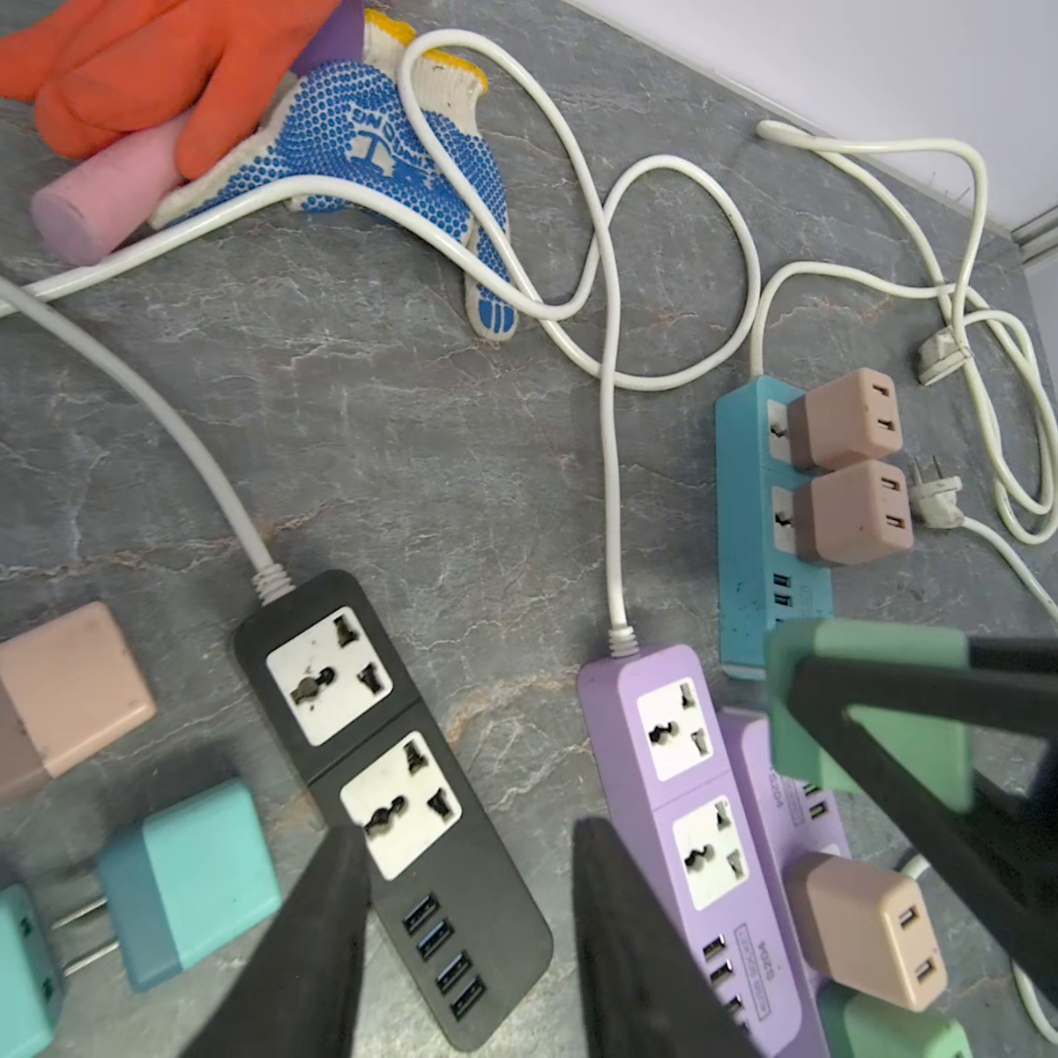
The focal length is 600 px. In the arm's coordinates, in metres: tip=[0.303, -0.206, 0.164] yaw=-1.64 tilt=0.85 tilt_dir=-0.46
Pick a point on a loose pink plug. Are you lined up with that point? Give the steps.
Loose pink plug: pixel (50, 697)
Spot straight below the gripper: (309, 788)
Error right in the image ≈ -0.079 m
Error up in the image ≈ 0.027 m
Image right, in the arm's axes = (cos(yaw), sin(yaw)) = (cos(-1.64), sin(-1.64)) = (-0.069, -0.998)
Image up, in the arm's axes = (-sin(yaw), cos(yaw)) = (0.998, -0.069)
Move = error right × image right + error up × image up = -0.079 × (-0.069, -0.998) + 0.027 × (0.998, -0.069) = (0.032, 0.077) m
Target = tip + move = (0.303, -0.206) + (0.032, 0.077) = (0.335, -0.129) m
Distance to move = √(0.032² + 0.077²) = 0.083 m
Lined up (within 0.02 m)? 0.083 ≥ 0.02, so no
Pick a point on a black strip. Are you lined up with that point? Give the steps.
Black strip: pixel (390, 796)
Spot straight below the gripper: (309, 788)
Error right in the image ≈ 0.028 m
Error up in the image ≈ -0.004 m
Image right, in the arm's axes = (cos(yaw), sin(yaw)) = (cos(-1.64), sin(-1.64)) = (-0.069, -0.998)
Image up, in the arm's axes = (-sin(yaw), cos(yaw)) = (0.998, -0.069)
Move = error right × image right + error up × image up = 0.028 × (-0.069, -0.998) + (-0.004) × (0.998, -0.069) = (-0.006, -0.028) m
Target = tip + move = (0.303, -0.206) + (-0.006, -0.028) = (0.297, -0.234) m
Distance to move = √((-0.006)² + (-0.028)²) = 0.029 m
Lined up (within 0.02 m)? 0.029 ≥ 0.02, so no
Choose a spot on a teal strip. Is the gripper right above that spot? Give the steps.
Teal strip: pixel (747, 549)
Spot straight below the gripper: (309, 788)
Error right in the image ≈ 0.226 m
Error up in the image ≈ 0.101 m
Image right, in the arm's axes = (cos(yaw), sin(yaw)) = (cos(-1.64), sin(-1.64)) = (-0.069, -0.998)
Image up, in the arm's axes = (-sin(yaw), cos(yaw)) = (0.998, -0.069)
Move = error right × image right + error up × image up = 0.226 × (-0.069, -0.998) + 0.101 × (0.998, -0.069) = (0.085, -0.233) m
Target = tip + move = (0.303, -0.206) + (0.085, -0.233) = (0.388, -0.439) m
Distance to move = √(0.085² + (-0.233)²) = 0.248 m
Lined up (within 0.02 m)? 0.248 ≥ 0.02, so no
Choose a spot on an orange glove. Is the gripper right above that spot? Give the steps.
Orange glove: pixel (169, 73)
Spot straight below the gripper: (309, 788)
Error right in the image ≈ -0.073 m
Error up in the image ≈ 0.244 m
Image right, in the arm's axes = (cos(yaw), sin(yaw)) = (cos(-1.64), sin(-1.64)) = (-0.069, -0.998)
Image up, in the arm's axes = (-sin(yaw), cos(yaw)) = (0.998, -0.069)
Move = error right × image right + error up × image up = -0.073 × (-0.069, -0.998) + 0.244 × (0.998, -0.069) = (0.249, 0.056) m
Target = tip + move = (0.303, -0.206) + (0.249, 0.056) = (0.552, -0.150) m
Distance to move = √(0.249² + 0.056²) = 0.255 m
Lined up (within 0.02 m)? 0.255 ≥ 0.02, so no
